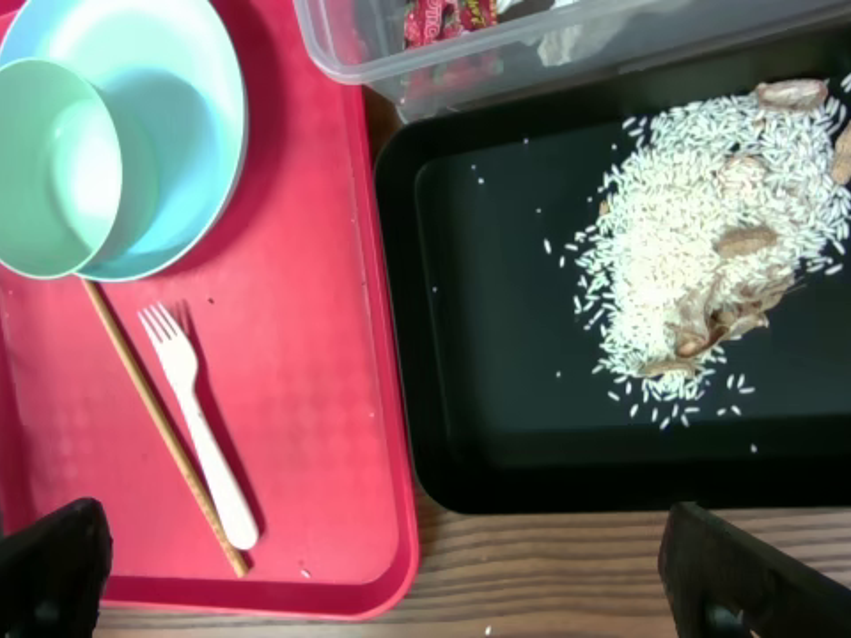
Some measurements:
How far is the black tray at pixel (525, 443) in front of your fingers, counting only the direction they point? About 17.4 centimeters.
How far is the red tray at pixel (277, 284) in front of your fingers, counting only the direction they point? About 23.7 centimeters.
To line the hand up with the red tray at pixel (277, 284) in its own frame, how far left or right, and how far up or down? Shift 6.3 centimeters left and 4.9 centimeters down.
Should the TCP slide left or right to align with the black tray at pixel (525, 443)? Going by the photo, right.
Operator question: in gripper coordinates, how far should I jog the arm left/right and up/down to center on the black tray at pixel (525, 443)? Shift 7.2 centimeters right and 11.3 centimeters down.
